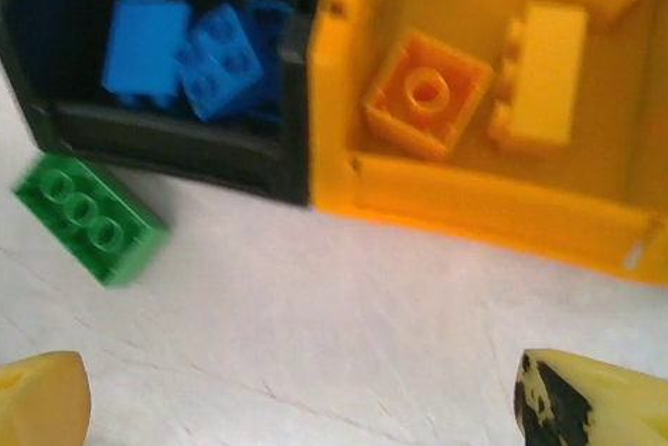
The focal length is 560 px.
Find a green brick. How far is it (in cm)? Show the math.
Pixel: (87, 218)
Endpoints: (37, 157), (145, 265)
Size in the image = √((145 - 37)² + (265 - 157)²) = 153 px
Actual size ≈ 6.7 cm
Depth = focal length · actual size / size in the image = 560 · 6.7 / 153 = 24.5 cm
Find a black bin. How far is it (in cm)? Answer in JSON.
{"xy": [30, 41], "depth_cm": 20.6}
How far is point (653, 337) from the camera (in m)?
0.20
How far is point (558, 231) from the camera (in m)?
0.18
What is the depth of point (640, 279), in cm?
17.5
